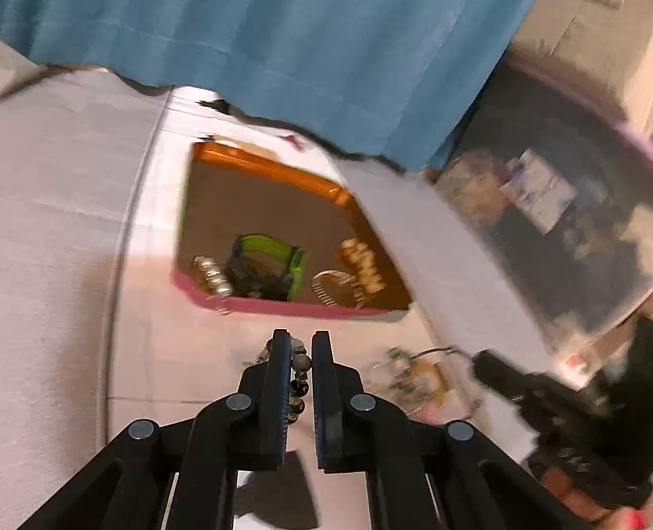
Along the optical axis, the tray at (264, 160) is offset behind the surface at (170, 431) by 35.5 cm.
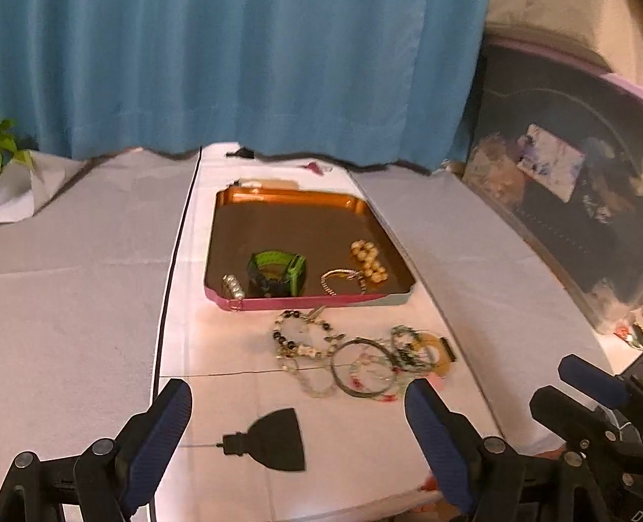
Along the optical axis, the copper tray at (300, 302) is offset behind the surface at (358, 396) by 6.5 cm.
